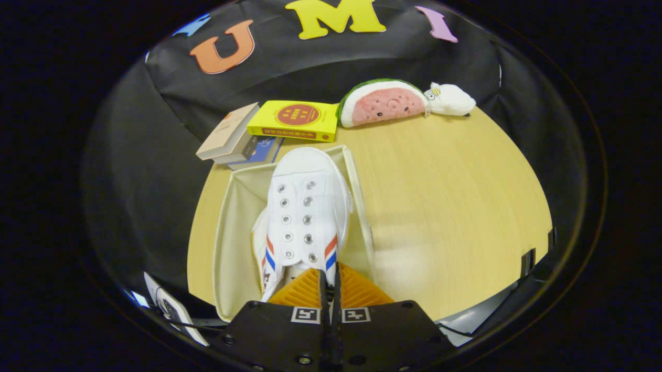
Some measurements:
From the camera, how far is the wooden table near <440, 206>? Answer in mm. Around 247 mm.
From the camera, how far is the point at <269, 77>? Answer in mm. Around 505 mm.
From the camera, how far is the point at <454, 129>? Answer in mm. Around 347 mm.
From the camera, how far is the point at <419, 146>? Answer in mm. Around 340 mm.
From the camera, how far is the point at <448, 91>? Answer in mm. Around 321 mm.
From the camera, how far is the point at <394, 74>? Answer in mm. Around 497 mm.
